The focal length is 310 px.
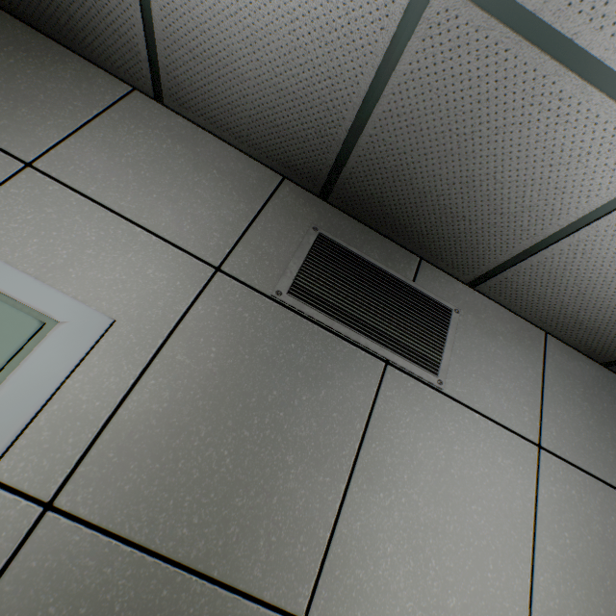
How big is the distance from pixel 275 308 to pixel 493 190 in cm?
107

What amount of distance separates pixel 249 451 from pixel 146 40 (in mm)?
1855

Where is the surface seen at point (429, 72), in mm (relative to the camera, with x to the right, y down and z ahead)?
(423, -819, 1071)

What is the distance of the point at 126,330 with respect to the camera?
121 cm

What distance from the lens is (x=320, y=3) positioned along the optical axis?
40.9 inches

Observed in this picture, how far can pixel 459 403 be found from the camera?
5.03 feet

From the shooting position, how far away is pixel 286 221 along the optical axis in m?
1.63

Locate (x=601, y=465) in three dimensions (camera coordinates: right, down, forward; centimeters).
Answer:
(157, 84, 165)

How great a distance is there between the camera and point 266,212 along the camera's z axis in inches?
63.5

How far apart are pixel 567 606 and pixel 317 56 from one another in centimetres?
249

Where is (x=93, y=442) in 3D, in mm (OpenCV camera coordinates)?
(-733, 460, 1055)

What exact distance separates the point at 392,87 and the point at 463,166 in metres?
0.43

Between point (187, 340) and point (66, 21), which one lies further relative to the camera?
point (66, 21)

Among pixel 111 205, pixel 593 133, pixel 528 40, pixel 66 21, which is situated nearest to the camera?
pixel 528 40

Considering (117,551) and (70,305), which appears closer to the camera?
(117,551)

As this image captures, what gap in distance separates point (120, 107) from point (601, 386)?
3.14 meters

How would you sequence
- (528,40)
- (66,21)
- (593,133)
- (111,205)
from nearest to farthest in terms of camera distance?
(528,40) < (593,133) < (111,205) < (66,21)

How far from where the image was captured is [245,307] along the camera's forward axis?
1.39 metres

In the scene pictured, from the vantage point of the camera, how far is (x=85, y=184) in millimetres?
1381

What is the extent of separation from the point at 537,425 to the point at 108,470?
1.97 meters

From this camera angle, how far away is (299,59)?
1.20m

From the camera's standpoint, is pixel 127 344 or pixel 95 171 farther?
pixel 95 171

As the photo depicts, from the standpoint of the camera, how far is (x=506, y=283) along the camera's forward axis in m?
1.69
